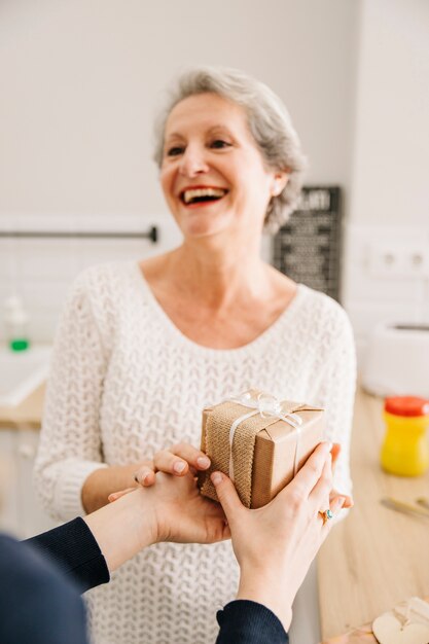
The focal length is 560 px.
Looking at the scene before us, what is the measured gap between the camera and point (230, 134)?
40.1 inches

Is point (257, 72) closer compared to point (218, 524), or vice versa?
point (218, 524)

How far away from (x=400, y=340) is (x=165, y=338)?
0.77 metres

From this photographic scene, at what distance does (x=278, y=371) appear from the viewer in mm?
1013

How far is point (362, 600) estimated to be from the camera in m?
0.80

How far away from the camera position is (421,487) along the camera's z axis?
112 centimetres

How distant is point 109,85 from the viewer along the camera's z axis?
1.77 metres

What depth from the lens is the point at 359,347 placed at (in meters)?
1.75

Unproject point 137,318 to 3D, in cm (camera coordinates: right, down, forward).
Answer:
(-14, -1, 105)

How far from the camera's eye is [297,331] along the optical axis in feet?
3.47

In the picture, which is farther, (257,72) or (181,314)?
(257,72)

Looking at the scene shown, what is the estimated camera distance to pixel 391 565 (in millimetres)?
883

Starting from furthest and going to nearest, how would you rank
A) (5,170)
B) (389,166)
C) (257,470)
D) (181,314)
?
1. (5,170)
2. (389,166)
3. (181,314)
4. (257,470)

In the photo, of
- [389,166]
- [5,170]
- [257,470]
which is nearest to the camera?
[257,470]

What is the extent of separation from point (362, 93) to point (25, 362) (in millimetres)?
1327

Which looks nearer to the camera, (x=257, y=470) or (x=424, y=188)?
(x=257, y=470)

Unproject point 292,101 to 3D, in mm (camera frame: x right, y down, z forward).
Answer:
(242, -683, 1731)

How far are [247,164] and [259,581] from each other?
2.39 ft

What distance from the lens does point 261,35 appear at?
1.69 m

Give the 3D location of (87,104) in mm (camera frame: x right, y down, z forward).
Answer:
(-405, -696, 1789)

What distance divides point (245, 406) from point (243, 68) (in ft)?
4.34

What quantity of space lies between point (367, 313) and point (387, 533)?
0.86 metres

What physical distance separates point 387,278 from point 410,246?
11 cm
